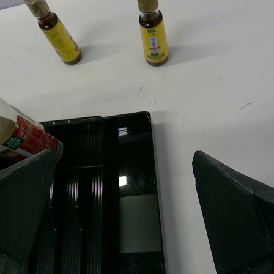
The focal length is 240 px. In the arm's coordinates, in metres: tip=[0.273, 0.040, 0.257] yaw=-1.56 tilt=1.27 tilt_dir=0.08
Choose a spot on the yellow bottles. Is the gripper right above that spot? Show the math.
Yellow bottles: at (56, 32)
Going straight down, the gripper lands at: (164, 196)
Error right in the image ≈ -0.162 m
Error up in the image ≈ 0.265 m
Image right, in the arm's axes = (cos(yaw), sin(yaw)) = (cos(-1.56), sin(-1.56)) = (0.011, -1.000)
Image up, in the arm's axes = (-sin(yaw), cos(yaw)) = (1.000, 0.011)
Move = error right · image right + error up · image up = -0.162 · (0.011, -1.000) + 0.265 · (1.000, 0.011) = (0.263, 0.165) m
Goal = tip + move = (0.273, 0.040) + (0.263, 0.165) = (0.536, 0.205) m
Length of the move = √(0.263² + 0.165²) = 0.310 m
Lined up (within 0.02 m)? 0.310 ≥ 0.02, so no
